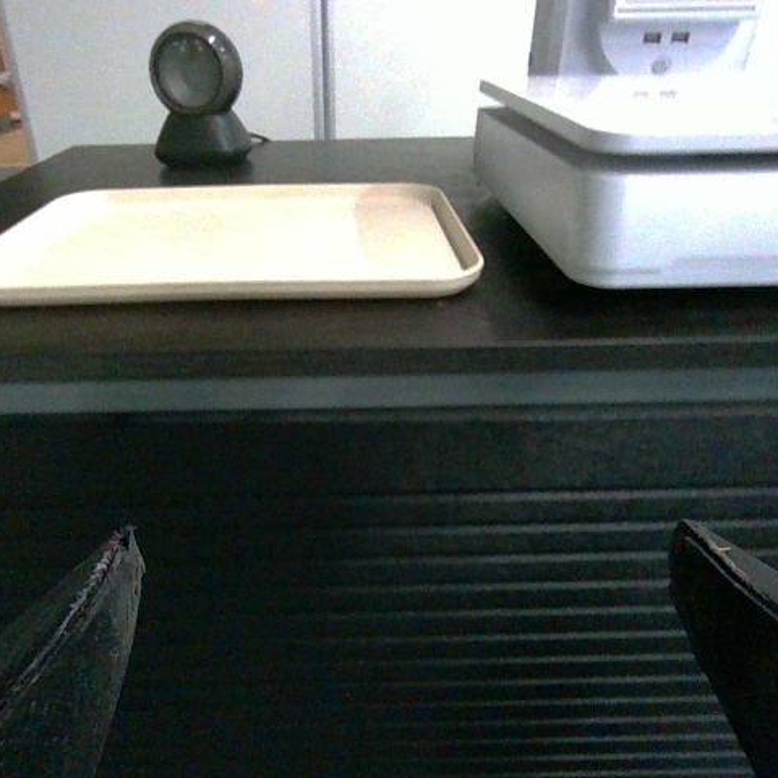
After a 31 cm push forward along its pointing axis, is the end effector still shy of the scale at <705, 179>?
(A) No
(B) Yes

(A)

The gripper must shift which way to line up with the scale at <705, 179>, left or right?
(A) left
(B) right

(B)

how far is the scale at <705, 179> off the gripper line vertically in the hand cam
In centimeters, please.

up 0.8 cm

